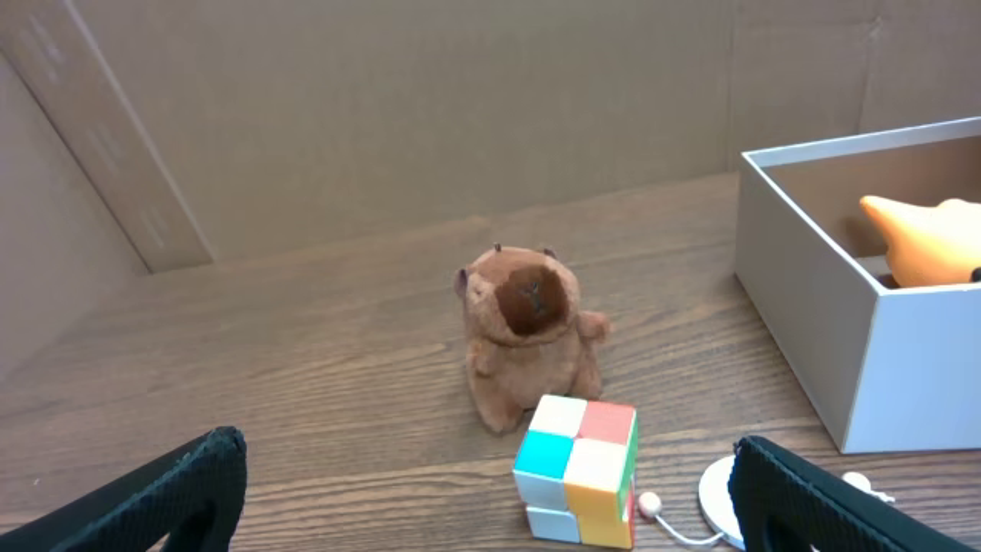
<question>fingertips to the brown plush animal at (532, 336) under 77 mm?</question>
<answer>no</answer>
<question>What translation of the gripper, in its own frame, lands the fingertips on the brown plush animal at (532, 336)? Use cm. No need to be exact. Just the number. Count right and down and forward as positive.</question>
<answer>2, 8, 17</answer>
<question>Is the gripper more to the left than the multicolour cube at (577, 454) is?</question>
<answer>yes</answer>
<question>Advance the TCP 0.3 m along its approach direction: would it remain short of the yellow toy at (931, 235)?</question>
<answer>no</answer>
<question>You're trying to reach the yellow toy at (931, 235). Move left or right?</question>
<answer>right</answer>
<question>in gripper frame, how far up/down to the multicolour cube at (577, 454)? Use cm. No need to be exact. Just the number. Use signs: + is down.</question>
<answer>10</answer>
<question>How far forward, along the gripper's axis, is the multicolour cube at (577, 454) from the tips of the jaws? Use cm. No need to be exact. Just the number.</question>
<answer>10</answer>
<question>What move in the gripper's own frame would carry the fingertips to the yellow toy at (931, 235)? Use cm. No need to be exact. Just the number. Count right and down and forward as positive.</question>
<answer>28, 4, 22</answer>
